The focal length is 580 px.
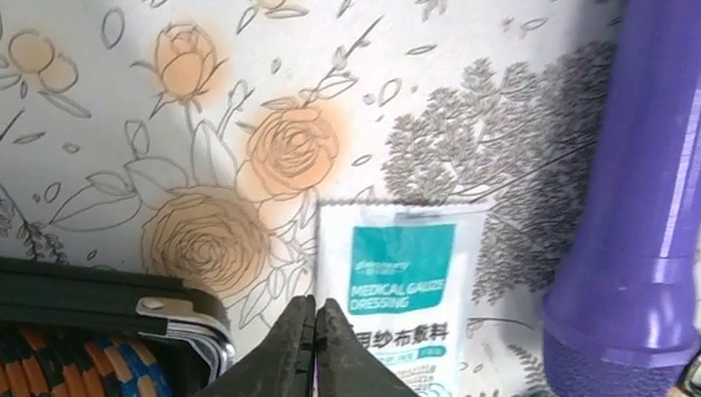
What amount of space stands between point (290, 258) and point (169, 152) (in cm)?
5.1

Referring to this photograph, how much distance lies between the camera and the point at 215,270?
0.180m

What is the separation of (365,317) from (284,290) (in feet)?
0.101

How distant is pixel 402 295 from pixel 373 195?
0.129ft

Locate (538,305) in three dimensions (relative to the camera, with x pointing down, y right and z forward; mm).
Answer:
(41, 72, 222)

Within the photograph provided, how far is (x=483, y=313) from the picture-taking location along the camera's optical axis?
0.216 m

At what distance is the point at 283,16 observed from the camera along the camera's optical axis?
6.31 inches

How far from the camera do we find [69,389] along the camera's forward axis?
138mm

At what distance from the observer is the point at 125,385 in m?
0.144

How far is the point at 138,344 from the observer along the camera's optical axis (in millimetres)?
150

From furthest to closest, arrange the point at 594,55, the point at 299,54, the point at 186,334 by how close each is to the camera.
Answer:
the point at 594,55 > the point at 299,54 > the point at 186,334

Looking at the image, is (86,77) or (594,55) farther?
(594,55)

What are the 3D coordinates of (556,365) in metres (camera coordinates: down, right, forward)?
(0.058, 0.071, 0.199)

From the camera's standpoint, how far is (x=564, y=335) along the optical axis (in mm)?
191

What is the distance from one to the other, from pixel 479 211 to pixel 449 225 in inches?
0.45

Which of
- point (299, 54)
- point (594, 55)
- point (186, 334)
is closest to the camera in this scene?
point (186, 334)

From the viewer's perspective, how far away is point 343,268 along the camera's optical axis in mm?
192

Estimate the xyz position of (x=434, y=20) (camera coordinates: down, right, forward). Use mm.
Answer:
(-51, 24, 173)

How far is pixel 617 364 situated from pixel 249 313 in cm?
11.8

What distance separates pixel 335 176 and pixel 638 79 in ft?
0.301

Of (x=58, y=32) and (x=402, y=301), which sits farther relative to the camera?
(x=402, y=301)

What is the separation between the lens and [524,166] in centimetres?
19.8
